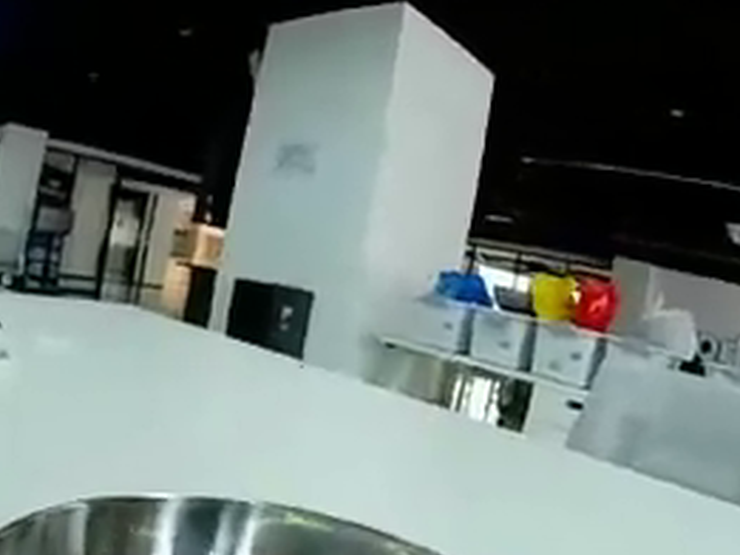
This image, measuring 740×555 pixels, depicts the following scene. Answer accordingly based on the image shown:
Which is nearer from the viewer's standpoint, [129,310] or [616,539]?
[616,539]

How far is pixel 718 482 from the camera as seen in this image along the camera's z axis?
1073 millimetres

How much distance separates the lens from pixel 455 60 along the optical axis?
3343mm

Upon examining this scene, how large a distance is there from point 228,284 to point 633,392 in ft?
8.145

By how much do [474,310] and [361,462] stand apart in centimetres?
199.6

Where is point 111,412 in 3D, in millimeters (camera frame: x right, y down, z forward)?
(-298, 152, 636)

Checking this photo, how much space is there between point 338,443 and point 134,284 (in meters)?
5.258

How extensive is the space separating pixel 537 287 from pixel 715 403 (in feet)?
4.350

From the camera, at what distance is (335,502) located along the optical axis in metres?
0.515

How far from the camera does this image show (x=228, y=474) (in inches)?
20.77

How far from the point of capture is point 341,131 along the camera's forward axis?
3058mm

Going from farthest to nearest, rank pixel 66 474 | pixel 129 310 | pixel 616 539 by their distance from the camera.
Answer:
pixel 129 310 > pixel 616 539 > pixel 66 474

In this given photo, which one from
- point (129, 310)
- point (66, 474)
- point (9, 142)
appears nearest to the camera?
point (66, 474)

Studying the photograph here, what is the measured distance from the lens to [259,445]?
64.1 cm

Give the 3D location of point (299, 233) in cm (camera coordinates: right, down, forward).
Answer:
(-36.2, -23.0, 309.3)

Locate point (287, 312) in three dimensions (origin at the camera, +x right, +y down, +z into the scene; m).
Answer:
(-0.386, 0.166, 2.810)

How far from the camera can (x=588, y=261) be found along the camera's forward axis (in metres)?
6.138

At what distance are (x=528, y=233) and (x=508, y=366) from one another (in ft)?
13.428

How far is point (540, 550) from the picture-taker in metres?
0.495

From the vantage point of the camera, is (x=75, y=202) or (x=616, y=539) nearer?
(x=616, y=539)

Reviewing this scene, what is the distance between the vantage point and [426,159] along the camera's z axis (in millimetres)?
3190

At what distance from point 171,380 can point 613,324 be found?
1.980m

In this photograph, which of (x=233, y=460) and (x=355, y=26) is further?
(x=355, y=26)
